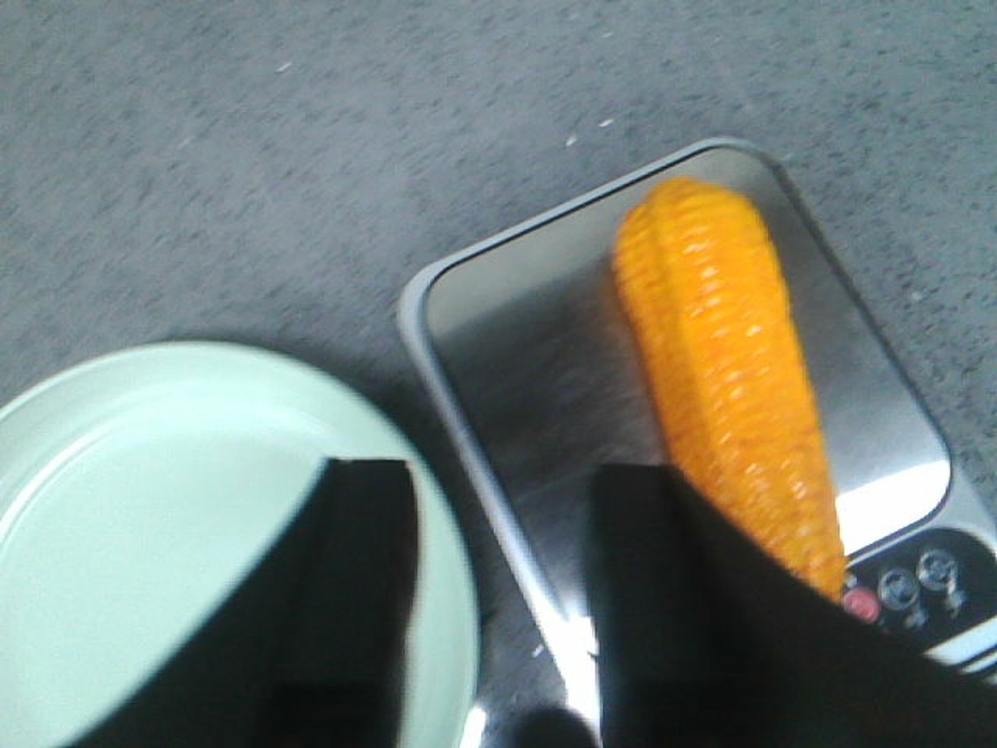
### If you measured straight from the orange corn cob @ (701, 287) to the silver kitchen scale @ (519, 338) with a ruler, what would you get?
7.4 cm

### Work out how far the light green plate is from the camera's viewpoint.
27.5 cm

